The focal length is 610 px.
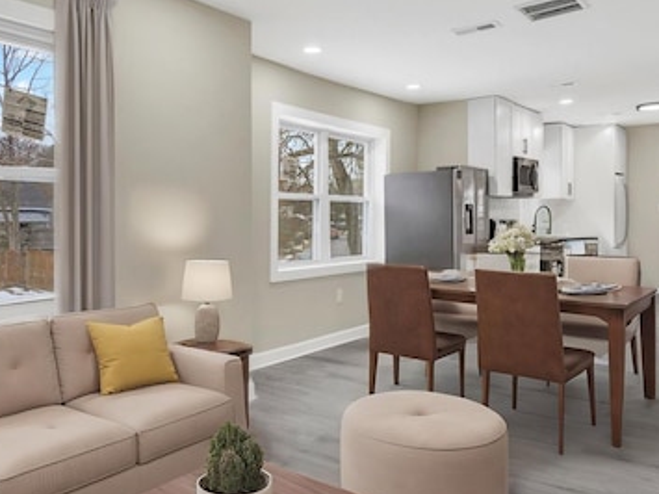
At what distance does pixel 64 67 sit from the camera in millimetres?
3057

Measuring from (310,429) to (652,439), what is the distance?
1.90 metres

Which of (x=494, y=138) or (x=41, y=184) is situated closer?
(x=41, y=184)

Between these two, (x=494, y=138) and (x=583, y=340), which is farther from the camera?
(x=494, y=138)

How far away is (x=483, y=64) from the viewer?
5.41m

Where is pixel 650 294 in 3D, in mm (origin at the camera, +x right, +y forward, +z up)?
(2003, 3977, -289)

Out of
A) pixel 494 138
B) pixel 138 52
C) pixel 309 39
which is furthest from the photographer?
pixel 494 138

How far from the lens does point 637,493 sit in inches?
114

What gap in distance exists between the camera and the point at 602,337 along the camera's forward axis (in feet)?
12.8

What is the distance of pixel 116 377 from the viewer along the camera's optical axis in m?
2.89

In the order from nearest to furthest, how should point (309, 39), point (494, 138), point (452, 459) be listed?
point (452, 459), point (309, 39), point (494, 138)

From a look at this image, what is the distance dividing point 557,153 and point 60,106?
734 centimetres

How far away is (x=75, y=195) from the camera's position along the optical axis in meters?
3.08

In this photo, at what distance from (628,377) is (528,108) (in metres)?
3.99

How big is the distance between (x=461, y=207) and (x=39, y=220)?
4.33 m

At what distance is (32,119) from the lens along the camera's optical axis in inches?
122

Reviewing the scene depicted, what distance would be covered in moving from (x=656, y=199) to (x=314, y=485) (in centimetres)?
909

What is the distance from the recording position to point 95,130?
125 inches

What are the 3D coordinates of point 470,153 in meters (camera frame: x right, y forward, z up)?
(1.60, 7.06, 1.08)

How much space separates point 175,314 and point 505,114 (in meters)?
4.89

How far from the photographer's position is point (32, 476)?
7.03ft

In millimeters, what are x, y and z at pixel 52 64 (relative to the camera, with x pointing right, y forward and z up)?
(-1468, 3144, 970)

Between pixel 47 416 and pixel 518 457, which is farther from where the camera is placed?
pixel 518 457
